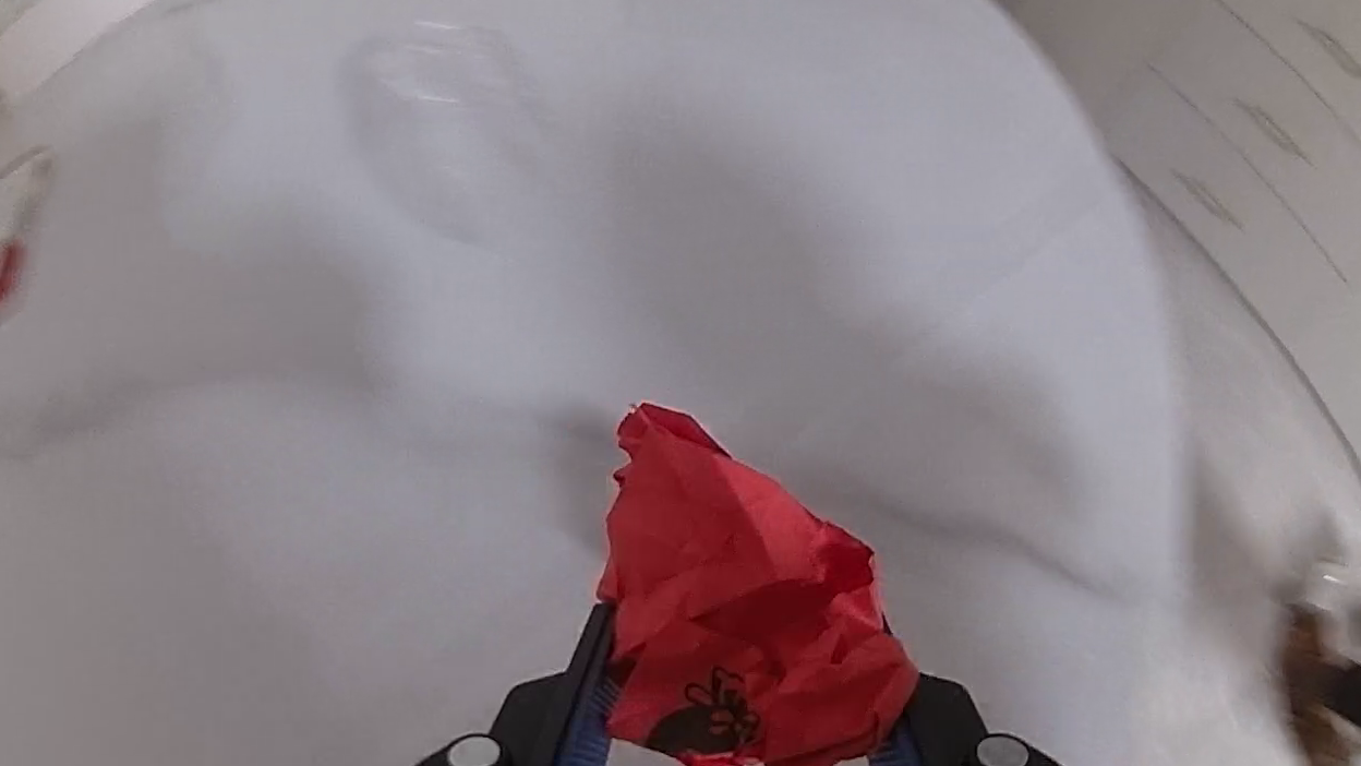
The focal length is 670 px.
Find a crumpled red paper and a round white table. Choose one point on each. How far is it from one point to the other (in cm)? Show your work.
Crumpled red paper: pixel (734, 612), depth ≈ 9.0 cm
Round white table: pixel (200, 633), depth ≈ 19.4 cm
Gap across the image ≈ 21.2 cm
Depth gap = 19.4 - 9.0 = 10.4 cm
Distance = sqrt(gap across the image^2 + depth gap^2) = sqrt(21.2^2 + 10.4^2) = 23.6 cm
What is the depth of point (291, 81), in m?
0.296
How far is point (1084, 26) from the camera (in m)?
1.299
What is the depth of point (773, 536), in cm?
9.6
